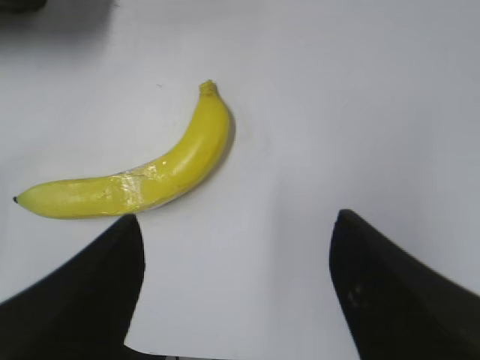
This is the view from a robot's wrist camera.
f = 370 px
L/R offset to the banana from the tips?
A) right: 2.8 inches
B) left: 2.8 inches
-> B
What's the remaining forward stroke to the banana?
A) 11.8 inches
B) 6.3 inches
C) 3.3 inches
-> B
